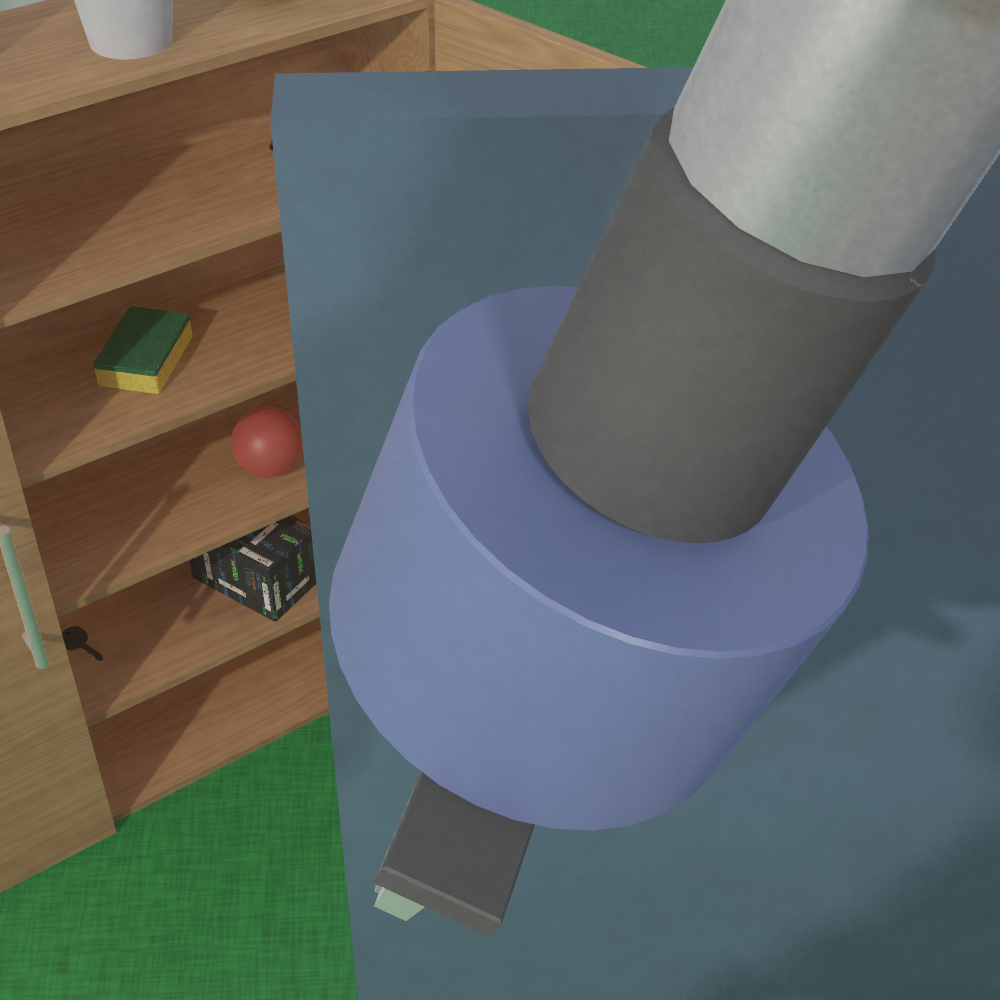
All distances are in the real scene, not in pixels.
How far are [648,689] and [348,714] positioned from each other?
208 mm

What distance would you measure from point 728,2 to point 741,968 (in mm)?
412

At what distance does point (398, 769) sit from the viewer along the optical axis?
44.1 cm

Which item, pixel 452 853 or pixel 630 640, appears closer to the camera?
pixel 630 640

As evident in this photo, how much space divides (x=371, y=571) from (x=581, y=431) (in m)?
0.05

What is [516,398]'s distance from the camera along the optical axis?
0.806 feet

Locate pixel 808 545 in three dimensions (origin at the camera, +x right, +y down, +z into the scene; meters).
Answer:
(0.050, 0.007, 0.245)

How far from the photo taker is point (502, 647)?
0.23 meters

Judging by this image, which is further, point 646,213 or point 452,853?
point 452,853

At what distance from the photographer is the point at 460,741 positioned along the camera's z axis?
0.25 metres

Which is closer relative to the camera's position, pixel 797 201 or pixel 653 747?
pixel 797 201

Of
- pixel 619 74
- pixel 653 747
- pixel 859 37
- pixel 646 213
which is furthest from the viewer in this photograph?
pixel 619 74

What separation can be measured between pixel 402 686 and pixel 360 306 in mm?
109

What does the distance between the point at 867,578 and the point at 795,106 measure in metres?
0.23

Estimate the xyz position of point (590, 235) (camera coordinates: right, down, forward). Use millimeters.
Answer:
(19, -56, 319)

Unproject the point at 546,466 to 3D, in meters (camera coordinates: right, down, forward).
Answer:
(0.007, -0.005, 0.237)

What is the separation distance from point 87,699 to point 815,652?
3.746 ft

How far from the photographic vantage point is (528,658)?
0.23 metres

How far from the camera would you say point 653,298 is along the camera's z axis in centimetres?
20.6

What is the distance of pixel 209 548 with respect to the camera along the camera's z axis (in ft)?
4.54

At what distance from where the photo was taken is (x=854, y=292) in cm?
19.7

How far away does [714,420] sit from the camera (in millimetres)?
212

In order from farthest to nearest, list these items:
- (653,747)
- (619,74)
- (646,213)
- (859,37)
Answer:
(619,74)
(653,747)
(646,213)
(859,37)
